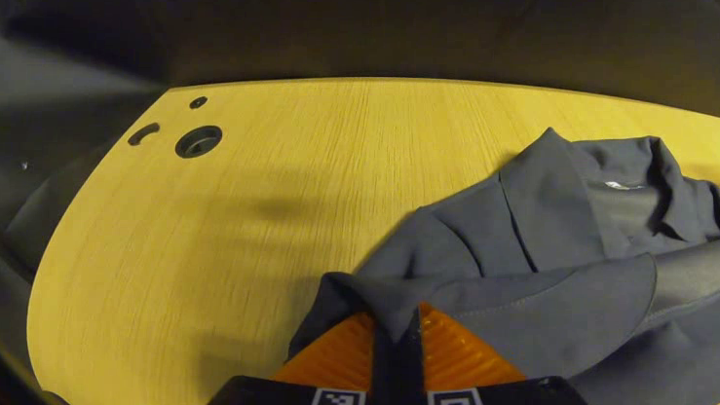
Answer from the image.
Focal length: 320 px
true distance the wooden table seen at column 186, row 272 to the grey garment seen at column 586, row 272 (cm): 26
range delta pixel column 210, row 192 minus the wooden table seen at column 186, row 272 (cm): 5
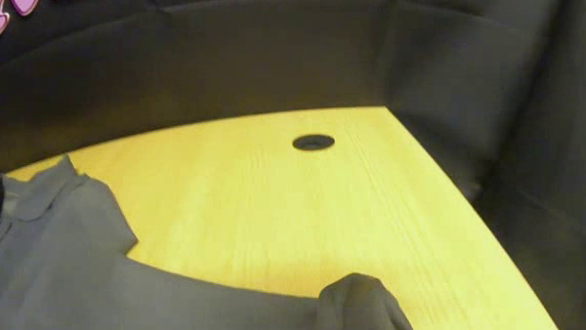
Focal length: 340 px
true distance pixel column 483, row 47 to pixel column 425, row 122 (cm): 17
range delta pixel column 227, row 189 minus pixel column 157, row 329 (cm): 16
